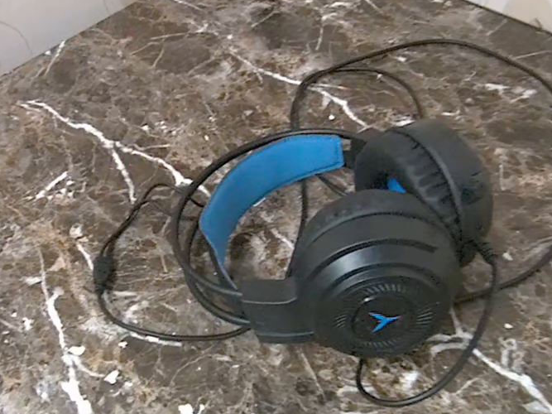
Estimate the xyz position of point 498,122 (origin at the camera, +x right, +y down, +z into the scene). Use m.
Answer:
(0.192, -0.065, 0.513)

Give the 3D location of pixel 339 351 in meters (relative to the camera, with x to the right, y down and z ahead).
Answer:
(0.042, 0.094, 0.376)

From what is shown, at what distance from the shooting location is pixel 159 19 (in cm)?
71.3

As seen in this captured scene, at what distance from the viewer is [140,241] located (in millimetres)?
466

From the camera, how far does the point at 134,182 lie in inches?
20.31

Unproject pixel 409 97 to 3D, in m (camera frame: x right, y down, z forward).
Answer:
(0.123, -0.093, 0.552)

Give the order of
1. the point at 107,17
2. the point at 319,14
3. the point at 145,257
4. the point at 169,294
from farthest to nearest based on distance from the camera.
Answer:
the point at 107,17 > the point at 319,14 > the point at 145,257 > the point at 169,294

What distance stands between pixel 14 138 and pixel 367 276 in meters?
0.443

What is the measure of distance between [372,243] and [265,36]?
0.404m

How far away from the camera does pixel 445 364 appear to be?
0.362 m

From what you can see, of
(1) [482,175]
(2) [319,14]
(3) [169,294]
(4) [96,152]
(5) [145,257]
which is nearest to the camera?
(1) [482,175]

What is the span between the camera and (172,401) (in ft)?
1.193

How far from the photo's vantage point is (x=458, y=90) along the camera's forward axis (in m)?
0.548

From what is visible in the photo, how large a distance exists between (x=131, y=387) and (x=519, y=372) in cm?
25.6

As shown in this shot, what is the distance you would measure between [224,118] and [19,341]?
276 mm

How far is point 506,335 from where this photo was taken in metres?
0.373

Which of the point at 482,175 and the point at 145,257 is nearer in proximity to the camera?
the point at 482,175

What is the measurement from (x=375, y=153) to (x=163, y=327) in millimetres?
191

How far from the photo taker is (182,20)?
0.702 meters

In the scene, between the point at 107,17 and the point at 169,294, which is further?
the point at 107,17

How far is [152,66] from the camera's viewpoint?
2.109ft

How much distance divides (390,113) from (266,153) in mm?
148
